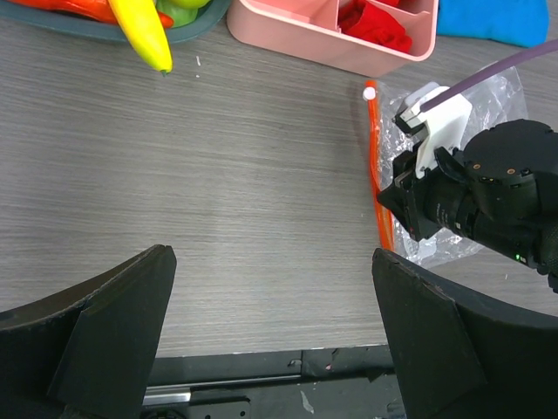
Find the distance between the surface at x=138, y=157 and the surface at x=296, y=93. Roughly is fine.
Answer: 201 mm.
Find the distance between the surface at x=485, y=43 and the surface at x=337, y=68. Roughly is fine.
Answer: 267 mm.
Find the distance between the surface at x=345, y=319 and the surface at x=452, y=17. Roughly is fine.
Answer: 442 mm.
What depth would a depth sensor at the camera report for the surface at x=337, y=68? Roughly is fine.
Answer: 442 mm.
